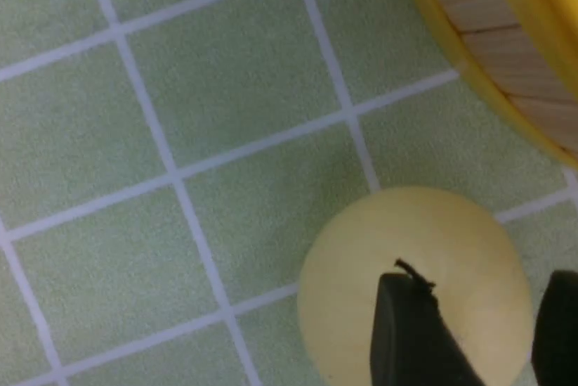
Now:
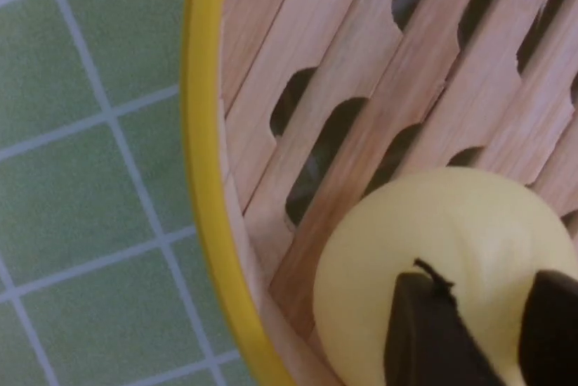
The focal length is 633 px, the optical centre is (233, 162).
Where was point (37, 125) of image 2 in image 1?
out of view
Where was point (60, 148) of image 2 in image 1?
out of view
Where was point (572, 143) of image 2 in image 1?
out of view
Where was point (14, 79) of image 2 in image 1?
out of view
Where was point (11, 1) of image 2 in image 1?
out of view
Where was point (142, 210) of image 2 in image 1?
out of view
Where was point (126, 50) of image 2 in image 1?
out of view
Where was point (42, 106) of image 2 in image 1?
out of view
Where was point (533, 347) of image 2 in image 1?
on the gripper
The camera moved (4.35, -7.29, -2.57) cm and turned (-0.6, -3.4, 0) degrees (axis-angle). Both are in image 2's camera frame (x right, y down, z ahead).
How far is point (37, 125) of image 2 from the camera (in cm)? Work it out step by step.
In image 1: out of view, so can't triangulate
Depth ≈ 17.8 cm
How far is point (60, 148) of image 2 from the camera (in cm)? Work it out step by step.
In image 1: out of view, so can't triangulate
Depth ≈ 17.8 cm
